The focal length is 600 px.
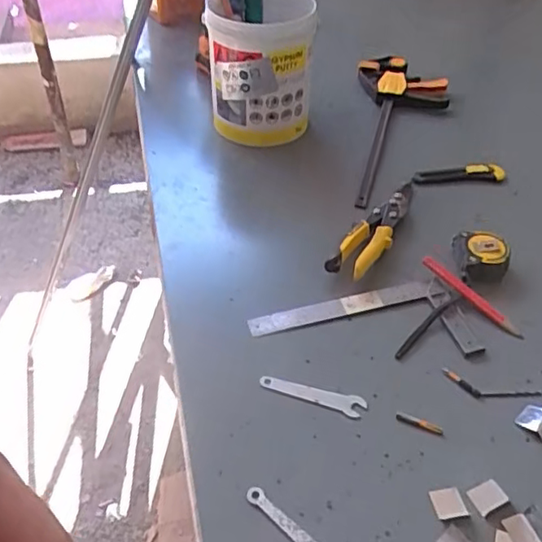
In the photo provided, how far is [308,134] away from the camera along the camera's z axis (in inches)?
42.94

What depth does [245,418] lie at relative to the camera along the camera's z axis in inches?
24.72

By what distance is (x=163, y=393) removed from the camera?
1741 mm

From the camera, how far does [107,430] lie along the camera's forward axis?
5.522 feet

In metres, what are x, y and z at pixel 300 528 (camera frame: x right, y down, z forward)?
(0.027, 0.232, 0.547)

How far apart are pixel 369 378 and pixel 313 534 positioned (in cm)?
18.3

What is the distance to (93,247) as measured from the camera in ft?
7.687

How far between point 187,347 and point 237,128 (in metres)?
0.489

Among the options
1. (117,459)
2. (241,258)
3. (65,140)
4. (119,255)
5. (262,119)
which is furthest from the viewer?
(65,140)

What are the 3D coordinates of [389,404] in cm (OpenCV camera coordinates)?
(12.6, 14.3, 64.1)

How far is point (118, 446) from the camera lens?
5.387 ft

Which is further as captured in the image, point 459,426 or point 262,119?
point 262,119

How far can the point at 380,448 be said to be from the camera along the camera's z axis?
1.980 feet

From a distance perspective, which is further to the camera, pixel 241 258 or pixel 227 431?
pixel 241 258

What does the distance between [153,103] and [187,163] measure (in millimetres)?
190

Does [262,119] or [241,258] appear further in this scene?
[262,119]

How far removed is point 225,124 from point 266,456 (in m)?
0.660

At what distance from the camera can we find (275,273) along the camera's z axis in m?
0.794

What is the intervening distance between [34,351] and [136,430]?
45.3 cm

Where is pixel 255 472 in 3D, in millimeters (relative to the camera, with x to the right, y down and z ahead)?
(-14, 194, 584)

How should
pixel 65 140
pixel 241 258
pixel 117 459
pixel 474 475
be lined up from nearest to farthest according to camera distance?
pixel 474 475
pixel 241 258
pixel 117 459
pixel 65 140

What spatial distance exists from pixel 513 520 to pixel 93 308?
172.3 cm

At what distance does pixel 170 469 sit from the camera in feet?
5.086
